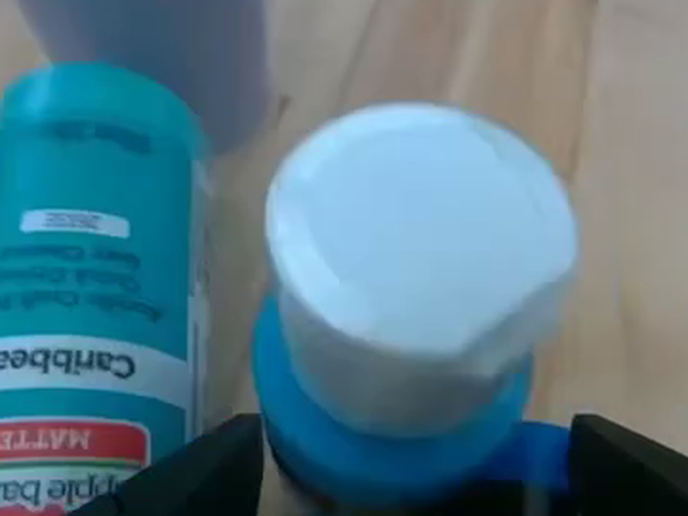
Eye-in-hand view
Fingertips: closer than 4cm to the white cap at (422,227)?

No

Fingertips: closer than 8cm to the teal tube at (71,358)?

Yes

